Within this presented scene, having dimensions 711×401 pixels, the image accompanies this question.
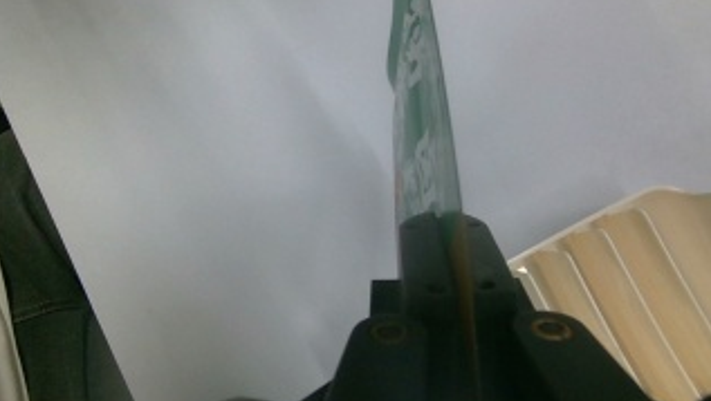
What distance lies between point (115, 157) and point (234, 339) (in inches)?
6.19

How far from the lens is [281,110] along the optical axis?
0.356m

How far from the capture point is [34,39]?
386 millimetres

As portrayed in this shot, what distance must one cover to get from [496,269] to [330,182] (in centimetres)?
26.3

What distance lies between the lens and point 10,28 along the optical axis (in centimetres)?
38.9

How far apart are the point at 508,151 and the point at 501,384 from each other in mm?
277

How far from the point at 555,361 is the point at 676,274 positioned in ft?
0.903

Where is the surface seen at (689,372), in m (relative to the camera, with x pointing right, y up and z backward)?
(0.205, -0.106, -0.276)

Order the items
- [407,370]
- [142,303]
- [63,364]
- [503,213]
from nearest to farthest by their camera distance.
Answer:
[407,370]
[503,213]
[142,303]
[63,364]

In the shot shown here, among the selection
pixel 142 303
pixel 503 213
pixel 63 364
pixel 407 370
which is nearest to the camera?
pixel 407 370

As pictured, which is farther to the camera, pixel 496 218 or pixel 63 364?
pixel 63 364

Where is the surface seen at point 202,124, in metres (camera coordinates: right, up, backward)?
(-0.108, 0.054, -0.362)

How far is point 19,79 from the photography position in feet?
1.263

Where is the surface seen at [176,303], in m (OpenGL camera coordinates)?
(-0.126, -0.073, -0.352)

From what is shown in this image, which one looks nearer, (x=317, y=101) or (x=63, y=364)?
(x=317, y=101)

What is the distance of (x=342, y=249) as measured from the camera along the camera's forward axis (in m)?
0.340

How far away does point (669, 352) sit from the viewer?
10.99 inches

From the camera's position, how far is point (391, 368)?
65mm

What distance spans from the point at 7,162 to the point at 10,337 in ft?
0.538

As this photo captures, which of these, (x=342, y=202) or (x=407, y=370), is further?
(x=342, y=202)

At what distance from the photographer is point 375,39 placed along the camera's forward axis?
35.2 cm

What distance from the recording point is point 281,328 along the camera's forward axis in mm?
340

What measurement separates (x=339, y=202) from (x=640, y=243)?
19.5cm
